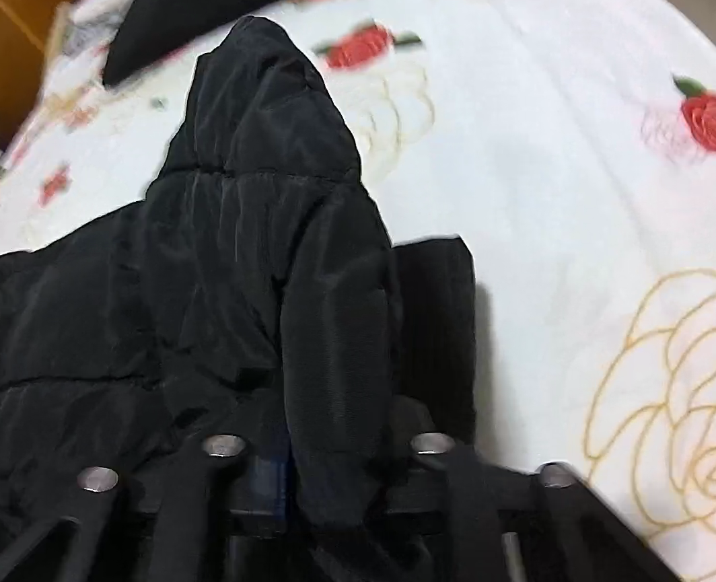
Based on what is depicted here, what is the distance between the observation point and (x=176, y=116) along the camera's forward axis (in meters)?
0.509

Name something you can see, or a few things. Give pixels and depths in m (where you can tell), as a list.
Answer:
- jacket (224, 280)
- bed cover (593, 145): 0.274 m
- ribbed cuff (435, 295)

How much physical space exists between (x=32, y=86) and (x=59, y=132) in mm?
695

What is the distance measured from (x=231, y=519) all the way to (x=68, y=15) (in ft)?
5.716

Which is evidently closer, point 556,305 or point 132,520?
point 132,520

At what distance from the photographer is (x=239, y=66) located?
0.125 m

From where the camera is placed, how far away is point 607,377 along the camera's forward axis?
20.4 centimetres

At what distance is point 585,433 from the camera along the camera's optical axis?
0.636 ft

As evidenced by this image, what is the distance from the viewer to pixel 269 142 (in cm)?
11.6

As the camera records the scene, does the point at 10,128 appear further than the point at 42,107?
Yes

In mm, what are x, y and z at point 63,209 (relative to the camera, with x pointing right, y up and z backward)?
(-462, 122, -522)

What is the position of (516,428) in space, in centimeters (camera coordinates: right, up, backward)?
(8.9, -7.7, -21.0)

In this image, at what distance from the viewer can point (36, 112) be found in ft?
2.991

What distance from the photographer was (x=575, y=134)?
0.285 metres

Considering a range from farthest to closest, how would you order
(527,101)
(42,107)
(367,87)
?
(42,107)
(367,87)
(527,101)

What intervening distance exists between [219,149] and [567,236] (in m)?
0.225

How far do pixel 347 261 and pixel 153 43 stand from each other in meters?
0.789

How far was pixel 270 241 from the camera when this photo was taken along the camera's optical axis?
0.359ft
